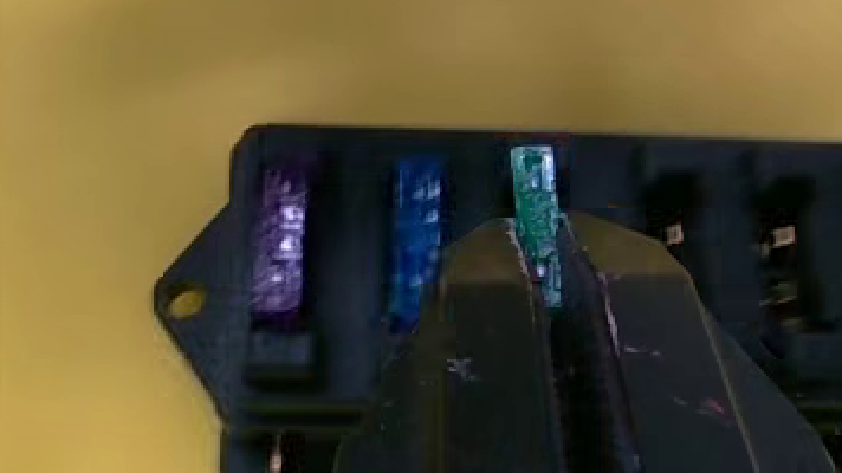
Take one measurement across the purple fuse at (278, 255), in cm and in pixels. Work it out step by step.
True size ≈ 2.0 cm
Opposite edges: (275, 321), (283, 163)
Apparent size = √((283 - 275)² + (321 - 163)²) = 158 px
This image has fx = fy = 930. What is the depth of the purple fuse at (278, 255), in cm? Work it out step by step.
Depth = focal length · true size / apparent size = 930 · 2.0 / 158 = 11.8 cm
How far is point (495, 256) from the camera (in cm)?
8.4
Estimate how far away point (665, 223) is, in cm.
12.7
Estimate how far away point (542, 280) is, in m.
0.086
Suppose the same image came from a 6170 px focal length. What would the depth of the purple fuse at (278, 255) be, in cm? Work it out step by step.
Depth = focal length · true size / apparent size = 6170 · 2.0 / 158 = 78.1 cm
